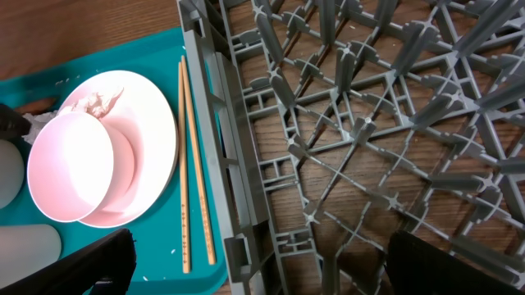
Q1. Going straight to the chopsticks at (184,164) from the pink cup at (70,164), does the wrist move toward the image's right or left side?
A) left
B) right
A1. B

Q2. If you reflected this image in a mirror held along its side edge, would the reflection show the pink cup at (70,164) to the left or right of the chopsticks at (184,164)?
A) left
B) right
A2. B

